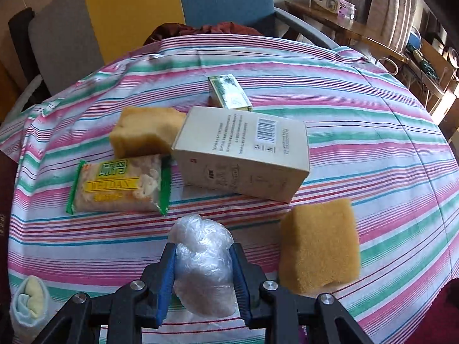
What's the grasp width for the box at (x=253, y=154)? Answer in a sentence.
The width across the box at (x=253, y=154) works out to 6.7cm.
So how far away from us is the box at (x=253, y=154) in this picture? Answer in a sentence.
The camera is separated from the box at (x=253, y=154) by 12.5cm.
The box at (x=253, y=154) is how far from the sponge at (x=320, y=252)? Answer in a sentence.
The vector from the sponge at (x=320, y=252) to the box at (x=253, y=154) has a length of 7.9cm.
